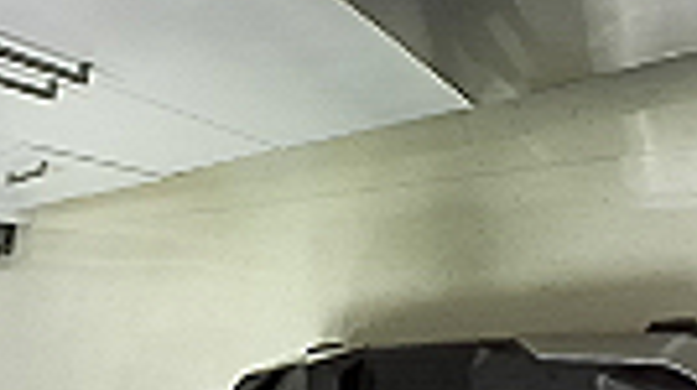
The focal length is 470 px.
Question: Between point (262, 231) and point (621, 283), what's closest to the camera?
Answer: point (621, 283)

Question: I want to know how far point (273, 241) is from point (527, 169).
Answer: roughly 63.8 cm

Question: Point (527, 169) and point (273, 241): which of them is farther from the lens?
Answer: point (273, 241)

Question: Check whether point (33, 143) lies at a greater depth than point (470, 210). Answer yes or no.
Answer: yes

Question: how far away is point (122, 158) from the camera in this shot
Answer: roughly 122.3 cm

